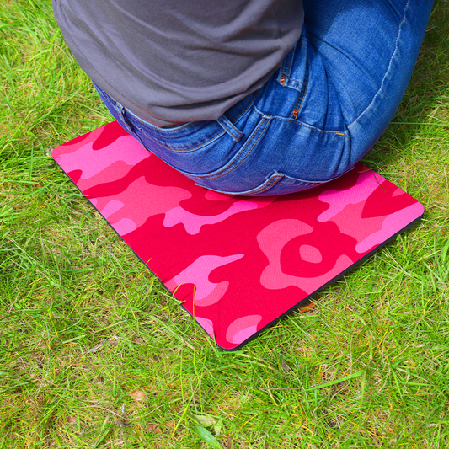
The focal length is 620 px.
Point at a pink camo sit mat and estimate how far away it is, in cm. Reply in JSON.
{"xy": [234, 231], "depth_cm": 75.2}
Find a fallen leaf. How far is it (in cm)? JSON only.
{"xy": [203, 419], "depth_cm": 63.5}
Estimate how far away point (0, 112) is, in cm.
98.4
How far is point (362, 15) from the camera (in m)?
0.642
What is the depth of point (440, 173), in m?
0.792
